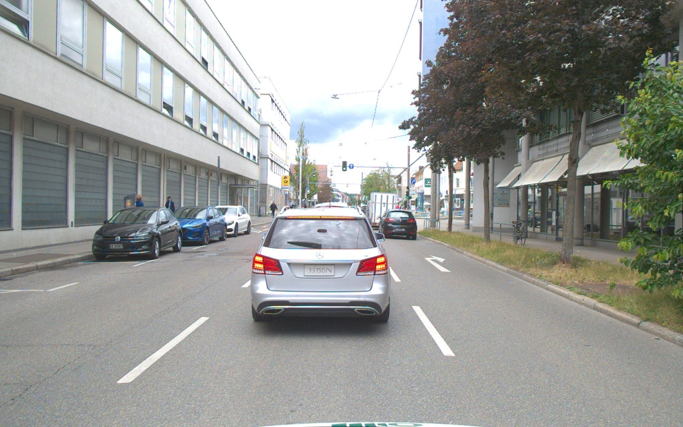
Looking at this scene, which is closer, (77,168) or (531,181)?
(77,168)

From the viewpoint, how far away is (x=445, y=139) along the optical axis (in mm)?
24473

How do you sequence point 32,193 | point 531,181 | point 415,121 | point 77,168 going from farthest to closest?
point 415,121
point 531,181
point 77,168
point 32,193

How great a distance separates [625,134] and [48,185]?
1766 centimetres

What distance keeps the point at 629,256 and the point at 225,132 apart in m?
36.6

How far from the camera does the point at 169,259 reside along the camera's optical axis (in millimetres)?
16923

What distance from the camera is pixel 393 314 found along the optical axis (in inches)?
296

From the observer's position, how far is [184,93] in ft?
104

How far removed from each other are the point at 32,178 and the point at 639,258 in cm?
1698

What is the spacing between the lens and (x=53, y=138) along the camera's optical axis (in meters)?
19.2

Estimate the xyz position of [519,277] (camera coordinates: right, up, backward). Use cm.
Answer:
(414, -153, -1382)

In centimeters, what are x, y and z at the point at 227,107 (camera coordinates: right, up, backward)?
(-881, 718, -4238)

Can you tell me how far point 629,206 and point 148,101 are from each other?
22.7m

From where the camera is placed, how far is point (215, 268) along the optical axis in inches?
562

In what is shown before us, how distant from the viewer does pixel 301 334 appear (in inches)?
265

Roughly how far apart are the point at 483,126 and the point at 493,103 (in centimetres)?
109

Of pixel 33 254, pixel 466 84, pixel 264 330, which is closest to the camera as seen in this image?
pixel 264 330

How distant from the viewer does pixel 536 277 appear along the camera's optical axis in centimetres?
1288

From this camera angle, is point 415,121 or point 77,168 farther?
point 415,121

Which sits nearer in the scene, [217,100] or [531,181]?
[531,181]

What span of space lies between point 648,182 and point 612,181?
1016mm

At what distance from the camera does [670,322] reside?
773cm

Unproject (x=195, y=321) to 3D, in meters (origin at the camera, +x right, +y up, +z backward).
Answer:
(-2.03, -1.43, -7.72)
